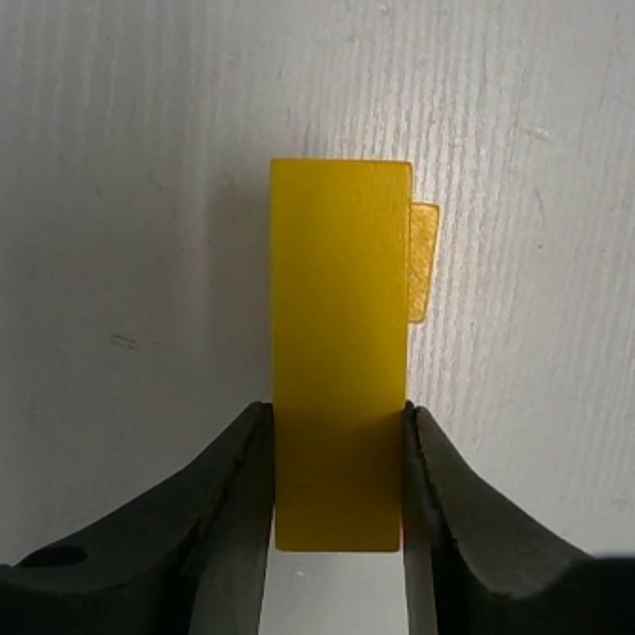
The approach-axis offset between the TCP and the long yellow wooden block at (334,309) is 0.7 centimeters.
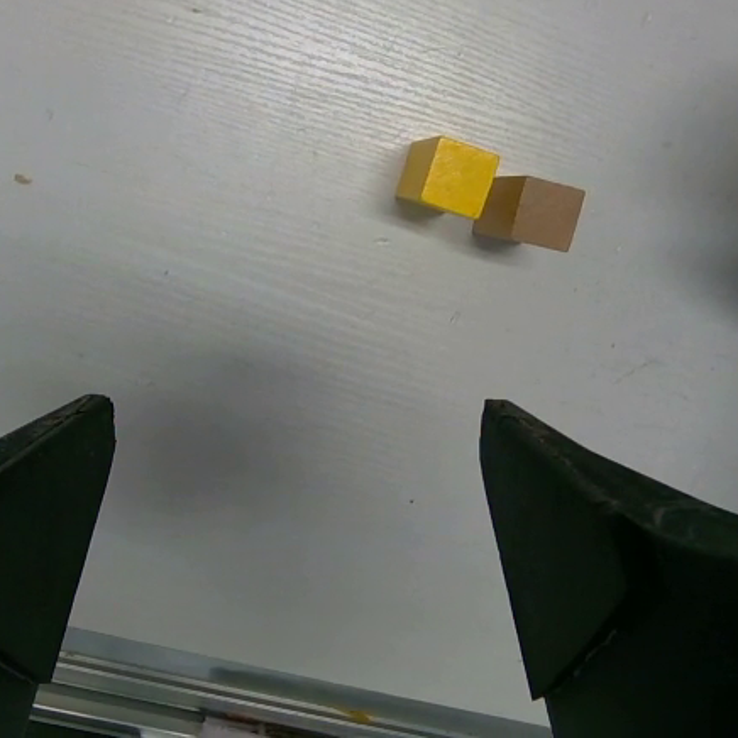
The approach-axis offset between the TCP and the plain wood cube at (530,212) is 11.4 centimeters.
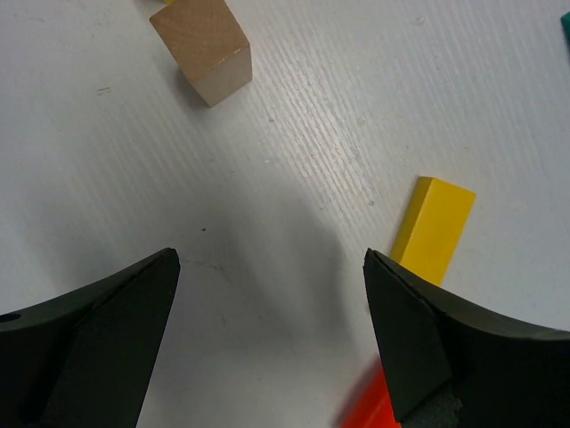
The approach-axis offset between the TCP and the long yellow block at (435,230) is 2.2 centimeters.
